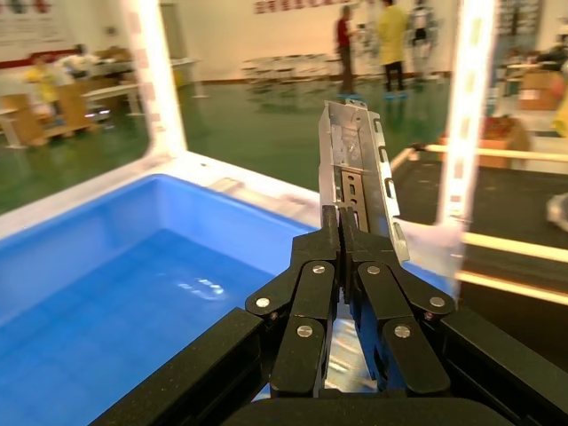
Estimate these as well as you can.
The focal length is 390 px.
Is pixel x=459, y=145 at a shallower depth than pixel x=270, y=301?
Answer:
No.
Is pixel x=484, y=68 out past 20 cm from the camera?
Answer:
Yes.
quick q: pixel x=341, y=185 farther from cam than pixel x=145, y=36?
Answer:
No.
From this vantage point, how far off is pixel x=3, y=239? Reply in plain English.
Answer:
Estimated at 34.7 cm.
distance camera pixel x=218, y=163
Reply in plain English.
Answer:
Depth: 63.1 cm.
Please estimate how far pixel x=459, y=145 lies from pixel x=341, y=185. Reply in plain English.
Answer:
Somewhere around 29.0 cm.
